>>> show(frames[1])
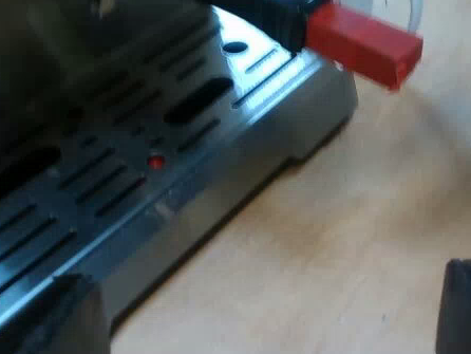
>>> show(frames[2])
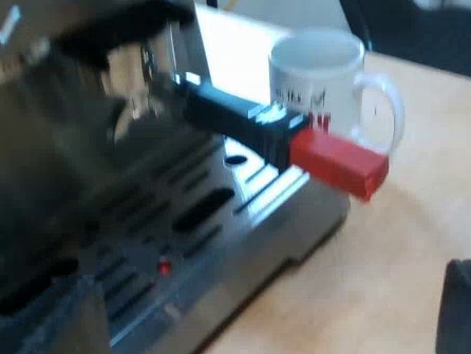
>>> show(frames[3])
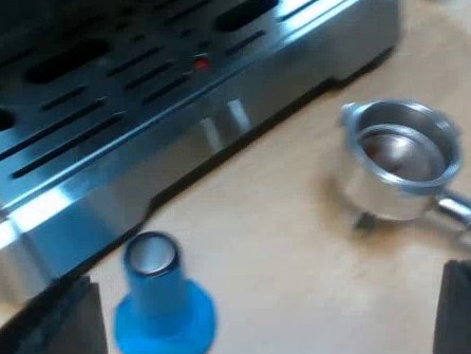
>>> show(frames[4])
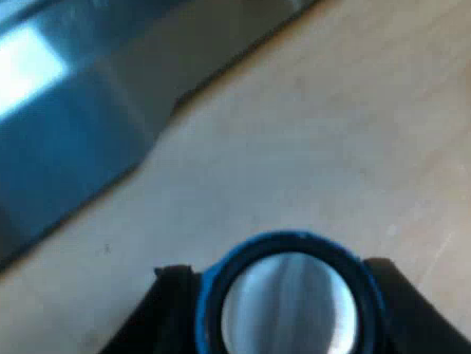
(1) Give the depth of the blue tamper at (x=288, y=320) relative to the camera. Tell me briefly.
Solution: 8.4 cm or so.
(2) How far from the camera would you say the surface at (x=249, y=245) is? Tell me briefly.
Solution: Its depth is about 8.8 cm.
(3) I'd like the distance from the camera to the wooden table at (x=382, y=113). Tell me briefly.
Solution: The depth is 18.8 cm.
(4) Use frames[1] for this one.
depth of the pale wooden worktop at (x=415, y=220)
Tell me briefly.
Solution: It's roughly 39.8 cm from the lens.
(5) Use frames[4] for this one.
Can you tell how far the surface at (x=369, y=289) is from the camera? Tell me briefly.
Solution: The depth is 8.5 cm.
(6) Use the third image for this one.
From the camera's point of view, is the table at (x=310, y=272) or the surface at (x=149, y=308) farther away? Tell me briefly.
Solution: The table at (x=310, y=272) is further.
